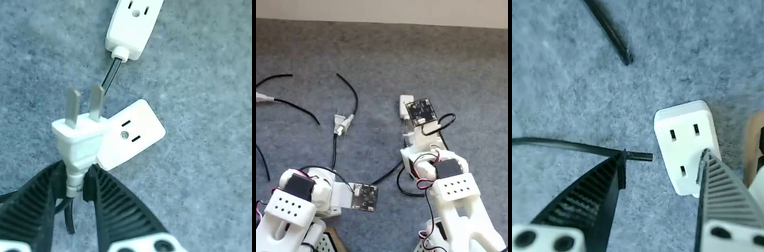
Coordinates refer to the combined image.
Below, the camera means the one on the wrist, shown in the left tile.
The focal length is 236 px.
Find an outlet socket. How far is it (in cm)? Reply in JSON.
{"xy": [132, 134], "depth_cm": 15.2}
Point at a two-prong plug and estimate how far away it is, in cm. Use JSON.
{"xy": [77, 138], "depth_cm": 10.0}
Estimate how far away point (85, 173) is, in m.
0.120
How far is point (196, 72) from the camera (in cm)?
17.8
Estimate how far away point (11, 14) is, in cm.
17.6
